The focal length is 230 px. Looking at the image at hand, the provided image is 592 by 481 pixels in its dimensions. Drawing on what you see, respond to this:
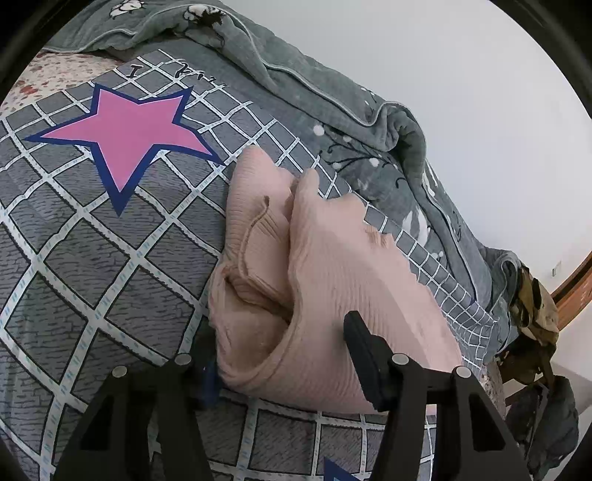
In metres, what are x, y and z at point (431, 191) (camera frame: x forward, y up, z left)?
(0.481, 0.168, -0.352)

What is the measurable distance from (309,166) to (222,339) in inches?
10.43

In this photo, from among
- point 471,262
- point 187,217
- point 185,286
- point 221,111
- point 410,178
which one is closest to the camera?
point 185,286

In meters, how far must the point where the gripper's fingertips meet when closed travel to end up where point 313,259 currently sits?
0.036

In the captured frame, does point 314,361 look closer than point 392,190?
Yes

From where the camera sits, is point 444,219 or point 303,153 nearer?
point 303,153

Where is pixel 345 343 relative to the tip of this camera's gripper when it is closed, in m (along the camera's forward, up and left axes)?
(-0.023, -0.008, -0.027)

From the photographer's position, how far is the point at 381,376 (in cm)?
6.8

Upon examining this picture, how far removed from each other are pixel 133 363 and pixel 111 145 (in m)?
0.150

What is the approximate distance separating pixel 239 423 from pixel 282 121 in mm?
346

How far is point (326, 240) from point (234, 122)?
18.3cm

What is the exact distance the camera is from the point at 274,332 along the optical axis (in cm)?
11.1

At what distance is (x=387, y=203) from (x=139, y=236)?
0.387 metres

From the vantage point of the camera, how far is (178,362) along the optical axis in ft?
0.228

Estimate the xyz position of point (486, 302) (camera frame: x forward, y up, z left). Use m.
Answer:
(0.512, -0.139, -0.607)

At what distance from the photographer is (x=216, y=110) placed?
0.691 feet

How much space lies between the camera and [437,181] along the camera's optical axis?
50.2 centimetres

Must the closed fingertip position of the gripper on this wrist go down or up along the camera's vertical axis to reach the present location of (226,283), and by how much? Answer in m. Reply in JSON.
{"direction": "up", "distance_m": 0.021}

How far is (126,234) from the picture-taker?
0.097 m

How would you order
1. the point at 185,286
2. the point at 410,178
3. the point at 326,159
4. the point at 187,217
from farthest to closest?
the point at 410,178 > the point at 326,159 > the point at 187,217 > the point at 185,286

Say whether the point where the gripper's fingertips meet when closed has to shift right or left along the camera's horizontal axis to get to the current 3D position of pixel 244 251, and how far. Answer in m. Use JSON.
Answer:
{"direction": "left", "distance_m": 0.026}

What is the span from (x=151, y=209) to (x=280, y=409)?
0.444 feet

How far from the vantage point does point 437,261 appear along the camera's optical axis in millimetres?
417

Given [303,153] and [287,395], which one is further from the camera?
[303,153]

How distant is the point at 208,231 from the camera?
0.468 feet

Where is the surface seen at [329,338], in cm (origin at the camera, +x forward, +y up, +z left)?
(10.3, -3.9, -1.7)

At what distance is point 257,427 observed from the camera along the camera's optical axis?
0.087 metres
